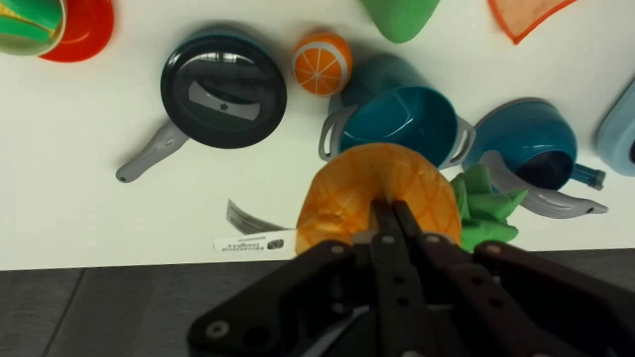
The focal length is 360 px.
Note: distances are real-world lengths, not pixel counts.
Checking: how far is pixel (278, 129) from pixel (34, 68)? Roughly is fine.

approximately 9 inches

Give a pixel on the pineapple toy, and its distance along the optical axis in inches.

(342, 198), 7 inches

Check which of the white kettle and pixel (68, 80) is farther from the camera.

not in frame

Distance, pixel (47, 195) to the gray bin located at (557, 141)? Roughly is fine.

not visible

